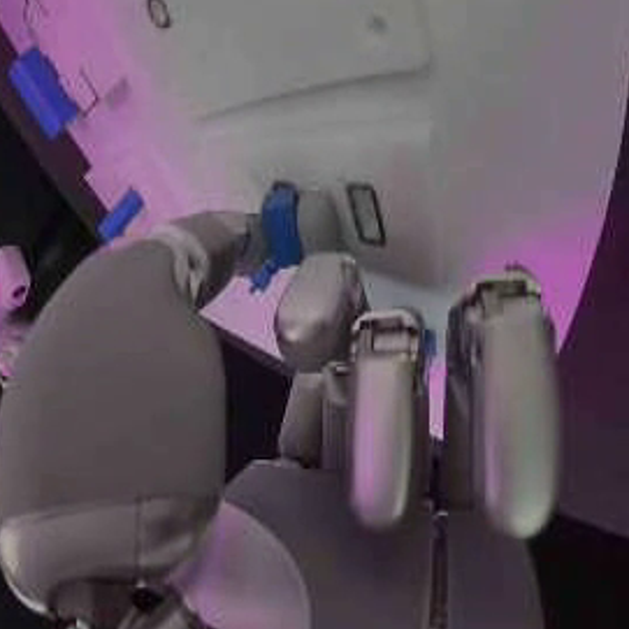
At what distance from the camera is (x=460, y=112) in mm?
77

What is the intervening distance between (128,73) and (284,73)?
11.0cm

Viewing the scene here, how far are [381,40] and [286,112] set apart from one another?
0.153 ft

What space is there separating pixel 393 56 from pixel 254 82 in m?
0.050

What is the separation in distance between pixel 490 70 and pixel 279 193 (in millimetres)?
86

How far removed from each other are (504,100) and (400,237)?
56mm

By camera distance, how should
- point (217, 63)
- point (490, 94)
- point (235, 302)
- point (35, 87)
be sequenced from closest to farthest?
point (490, 94), point (217, 63), point (35, 87), point (235, 302)

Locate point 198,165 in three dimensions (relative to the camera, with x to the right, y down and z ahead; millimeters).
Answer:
(-63, -66, 159)

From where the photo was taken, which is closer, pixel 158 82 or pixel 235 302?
pixel 158 82

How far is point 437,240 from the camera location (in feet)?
0.361

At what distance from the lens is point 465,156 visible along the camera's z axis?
0.279 ft

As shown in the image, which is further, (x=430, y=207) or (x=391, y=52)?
(x=430, y=207)

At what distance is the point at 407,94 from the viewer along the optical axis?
0.265 ft

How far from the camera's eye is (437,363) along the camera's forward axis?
0.552 feet

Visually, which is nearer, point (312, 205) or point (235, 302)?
point (312, 205)

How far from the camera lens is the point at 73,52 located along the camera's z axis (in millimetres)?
110

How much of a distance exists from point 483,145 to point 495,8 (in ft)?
0.104

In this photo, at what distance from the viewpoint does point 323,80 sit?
84mm

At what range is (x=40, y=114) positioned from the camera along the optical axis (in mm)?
163

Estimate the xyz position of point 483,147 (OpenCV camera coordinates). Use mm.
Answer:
(50, -37, 80)

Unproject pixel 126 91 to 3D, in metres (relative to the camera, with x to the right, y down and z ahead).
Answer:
(-0.108, -0.105, 0.145)

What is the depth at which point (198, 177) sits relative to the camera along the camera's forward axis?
6.51 inches

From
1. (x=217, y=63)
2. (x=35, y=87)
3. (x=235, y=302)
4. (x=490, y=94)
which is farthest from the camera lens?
(x=235, y=302)
